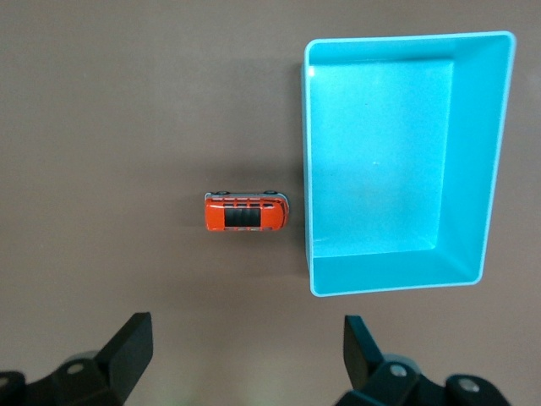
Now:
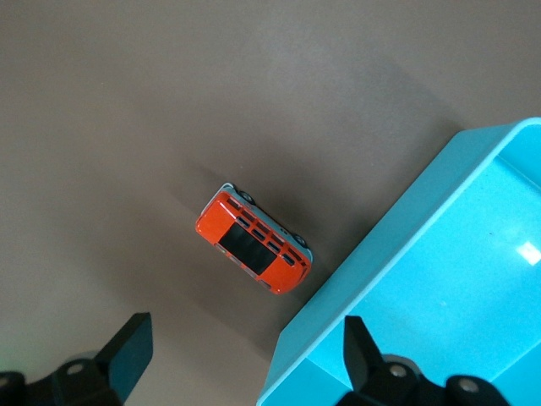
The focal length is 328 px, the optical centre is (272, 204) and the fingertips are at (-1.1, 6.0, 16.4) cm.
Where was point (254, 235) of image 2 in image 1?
[240, 207]
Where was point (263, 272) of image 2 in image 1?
[261, 223]
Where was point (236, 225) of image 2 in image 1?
[226, 209]
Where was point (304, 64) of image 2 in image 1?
[193, 99]
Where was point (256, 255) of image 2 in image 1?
[249, 216]
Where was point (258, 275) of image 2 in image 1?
[259, 226]
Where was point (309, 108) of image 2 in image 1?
[215, 119]
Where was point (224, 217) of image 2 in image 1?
[217, 211]
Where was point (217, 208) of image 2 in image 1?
[210, 209]
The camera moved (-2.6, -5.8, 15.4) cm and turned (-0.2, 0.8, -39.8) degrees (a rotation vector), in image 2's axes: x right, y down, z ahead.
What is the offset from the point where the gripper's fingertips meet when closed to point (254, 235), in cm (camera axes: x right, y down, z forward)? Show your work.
In image 1: (240, 207)
Lens distortion: small
Corrected for the turn = (240, 207) rotated by (0.2, -0.8, 39.8) degrees = (242, 183)
Disparity in y = 183 - 235 = -52 px
Pixels from centre = 183 - 204 = -21 px
Depth = (focal length · move down - pixels from centre · move ahead) / disparity = (328 · (-5.8) - (-21) · 15.4) / (-52) = (-1902.4 - (-323.4)) / (-52) = -1579 / (-52) = 30.4 cm
Right of the camera = (x - centre x) · depth / focal length = (254 - 272) · 30.4 / 328 = -1.7 cm
Down from the camera = (y - centre y) · depth / focal length = (235 - 204) · 30.4 / 328 = 2.9 cm
From the fingertips = (right, down, depth) - fingertips = (-1.7, 2.9, 30.4) - (-1.1, 6.0, 16.4) = (-0.6, -3.1, 14.0) cm
If I closed now, would that point be between the fingertips? no
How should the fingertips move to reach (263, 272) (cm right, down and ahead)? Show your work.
In image 1: (261, 223)
Lens distortion: small
Corrected for the turn = (261, 223) rotated by (0.2, -0.8, 39.8) degrees = (248, 209)
Disparity in y = 209 - 272 = -63 px
Pixels from centre = 209 - 204 = 5 px
Depth = (focal length · move down - pixels from centre · move ahead) / disparity = (328 · (-5.8) - 5 · 15.4) / (-63) = (-1902.4 - 77) / (-63) = -1979.4 / (-63) = 31.4 cm
Right of the camera = (x - centre x) · depth / focal length = (263 - 272) · 31.4 / 328 = -0.9 cm
Down from the camera = (y - centre y) · depth / focal length = (272 - 204) · 31.4 / 328 = 6.5 cm
From the fingertips = (right, down, depth) - fingertips = (-0.9, 6.5, 31.4) - (-1.1, 6.0, 16.4) = (0.2, 0.5, 15.0) cm
If I closed now, would that point be between the fingertips? no
